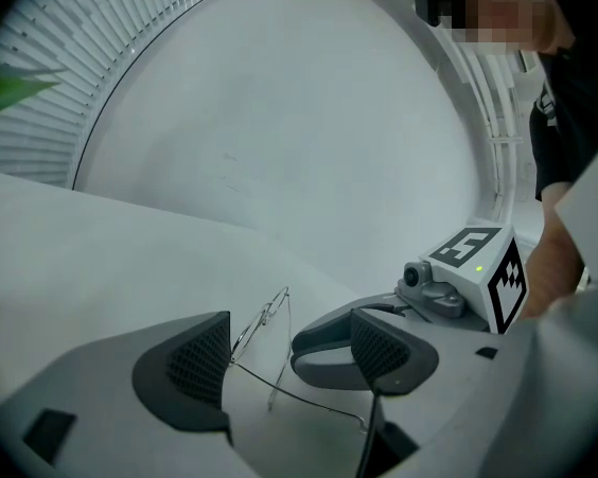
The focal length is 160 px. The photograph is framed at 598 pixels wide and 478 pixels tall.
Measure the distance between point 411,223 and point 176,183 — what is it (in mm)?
1093

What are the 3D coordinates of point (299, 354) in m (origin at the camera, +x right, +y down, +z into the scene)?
(0.000, 0.084, 0.102)

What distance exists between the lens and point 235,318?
17.1 centimetres

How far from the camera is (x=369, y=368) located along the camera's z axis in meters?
0.063

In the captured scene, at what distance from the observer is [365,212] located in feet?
2.426

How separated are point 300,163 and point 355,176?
27.1 centimetres

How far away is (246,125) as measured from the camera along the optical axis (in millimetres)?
525

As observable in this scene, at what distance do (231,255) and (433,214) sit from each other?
976 millimetres

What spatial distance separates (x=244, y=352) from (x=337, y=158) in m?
0.753

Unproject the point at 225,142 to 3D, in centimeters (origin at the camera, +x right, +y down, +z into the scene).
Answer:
(-28.2, -36.7, 52.0)

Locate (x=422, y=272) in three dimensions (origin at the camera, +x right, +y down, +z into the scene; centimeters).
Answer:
(10.2, 2.9, 11.2)

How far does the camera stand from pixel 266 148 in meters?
0.583

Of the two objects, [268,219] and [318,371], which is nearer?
[318,371]

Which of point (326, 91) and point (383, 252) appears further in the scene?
point (383, 252)

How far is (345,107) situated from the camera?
61.0 centimetres

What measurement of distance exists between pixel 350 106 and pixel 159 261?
91.2 centimetres

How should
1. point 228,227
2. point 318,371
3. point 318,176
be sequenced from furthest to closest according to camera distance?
1. point 318,176
2. point 228,227
3. point 318,371

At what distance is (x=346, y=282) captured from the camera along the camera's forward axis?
31.57 inches

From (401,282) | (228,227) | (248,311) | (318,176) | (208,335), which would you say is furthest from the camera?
(318,176)

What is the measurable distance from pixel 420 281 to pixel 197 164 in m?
0.695

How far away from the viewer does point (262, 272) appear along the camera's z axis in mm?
324

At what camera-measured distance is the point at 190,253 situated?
0.230 metres

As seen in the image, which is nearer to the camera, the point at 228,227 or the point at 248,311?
the point at 248,311
